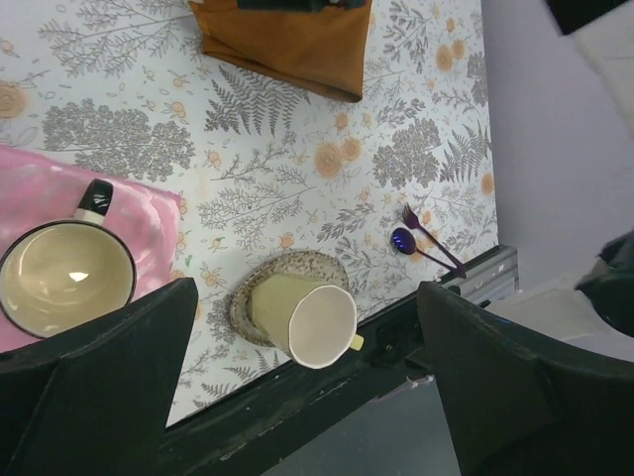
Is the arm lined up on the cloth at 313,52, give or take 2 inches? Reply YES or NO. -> NO
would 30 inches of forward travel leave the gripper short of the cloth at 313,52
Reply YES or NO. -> NO
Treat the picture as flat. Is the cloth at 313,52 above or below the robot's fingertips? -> above
